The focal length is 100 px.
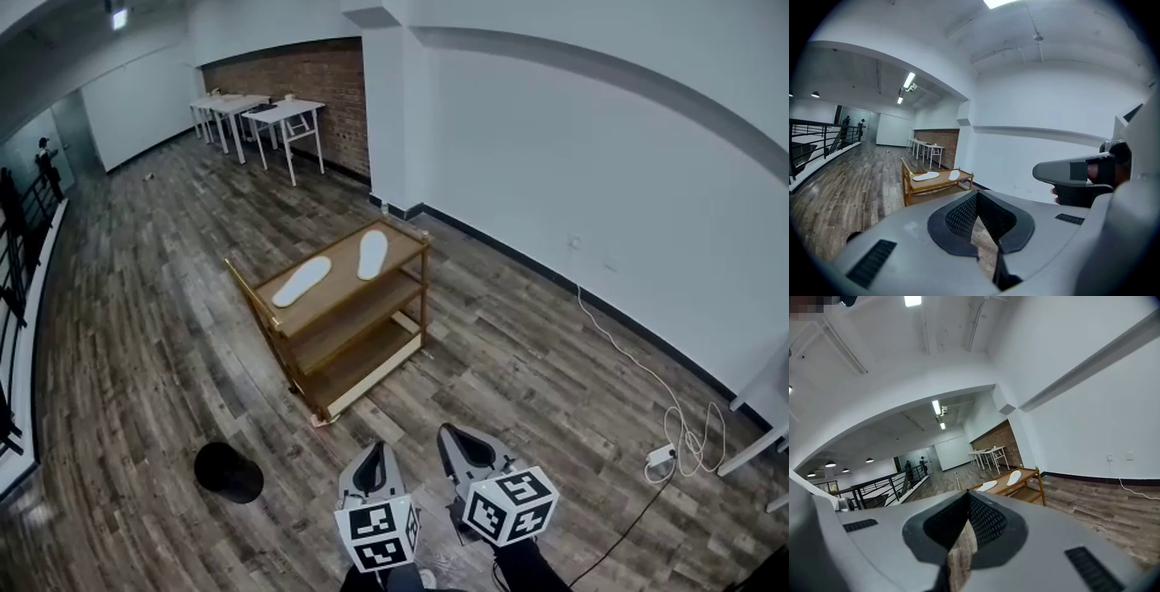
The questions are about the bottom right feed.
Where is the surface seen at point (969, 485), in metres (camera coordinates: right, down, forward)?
(-0.146, 1.243, 2.992)

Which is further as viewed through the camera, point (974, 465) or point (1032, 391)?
point (974, 465)

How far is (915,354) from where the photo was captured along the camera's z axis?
62.91 inches

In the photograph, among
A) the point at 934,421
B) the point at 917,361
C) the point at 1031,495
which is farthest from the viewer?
the point at 934,421

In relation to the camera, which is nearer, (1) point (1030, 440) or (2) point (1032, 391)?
(2) point (1032, 391)

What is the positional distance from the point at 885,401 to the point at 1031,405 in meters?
2.74

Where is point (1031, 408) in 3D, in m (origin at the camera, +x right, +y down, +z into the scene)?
(1.087, -0.664, 1.753)

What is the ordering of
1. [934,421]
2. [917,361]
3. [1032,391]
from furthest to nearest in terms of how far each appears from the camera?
[934,421], [917,361], [1032,391]

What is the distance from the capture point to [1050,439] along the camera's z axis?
1.59 m

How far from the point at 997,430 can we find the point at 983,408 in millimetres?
929

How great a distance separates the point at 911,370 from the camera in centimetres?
157.2

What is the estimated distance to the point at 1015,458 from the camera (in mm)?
2810

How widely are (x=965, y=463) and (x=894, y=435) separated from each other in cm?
466.3

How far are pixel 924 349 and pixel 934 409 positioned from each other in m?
2.12

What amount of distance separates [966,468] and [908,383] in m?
4.96

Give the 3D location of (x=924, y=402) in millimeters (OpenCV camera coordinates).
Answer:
(-941, -793, 1735)

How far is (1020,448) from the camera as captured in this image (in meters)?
2.19

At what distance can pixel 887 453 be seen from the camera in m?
5.02

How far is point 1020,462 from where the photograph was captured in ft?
8.64

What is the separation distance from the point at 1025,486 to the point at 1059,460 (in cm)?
102.6

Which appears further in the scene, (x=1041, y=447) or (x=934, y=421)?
(x=934, y=421)

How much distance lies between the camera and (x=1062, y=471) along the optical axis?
1479 mm

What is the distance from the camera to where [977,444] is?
19.142 feet
